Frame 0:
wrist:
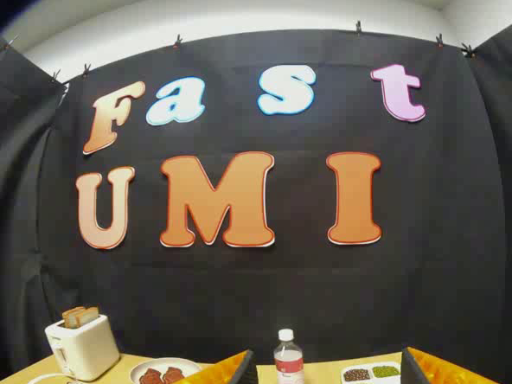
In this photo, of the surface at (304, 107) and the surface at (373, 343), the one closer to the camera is the surface at (373, 343).
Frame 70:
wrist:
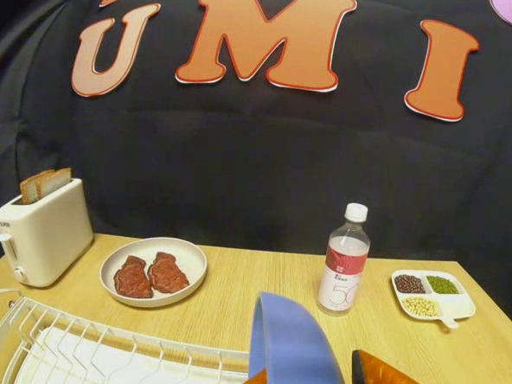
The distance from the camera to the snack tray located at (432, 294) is 38.1 cm.
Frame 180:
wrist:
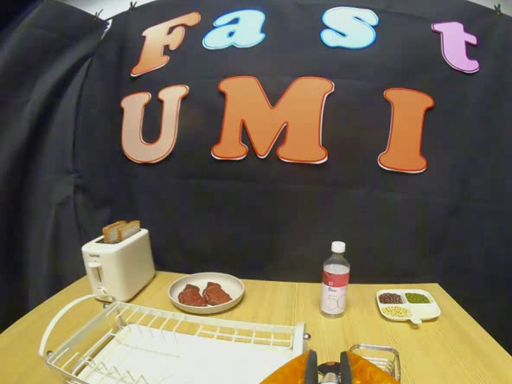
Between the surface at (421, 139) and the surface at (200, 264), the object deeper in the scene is the surface at (200, 264).
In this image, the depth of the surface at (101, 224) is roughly 96.1 cm.
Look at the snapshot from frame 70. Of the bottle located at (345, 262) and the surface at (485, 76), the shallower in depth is the bottle located at (345, 262).
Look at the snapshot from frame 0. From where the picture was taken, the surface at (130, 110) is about 94.7 cm away.
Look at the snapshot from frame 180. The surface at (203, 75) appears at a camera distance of 84.5 cm.
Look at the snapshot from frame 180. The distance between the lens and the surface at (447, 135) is 68.9 cm.
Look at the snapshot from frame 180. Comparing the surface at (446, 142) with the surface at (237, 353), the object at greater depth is the surface at (446, 142).
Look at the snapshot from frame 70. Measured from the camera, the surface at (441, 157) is 51.8 cm away.
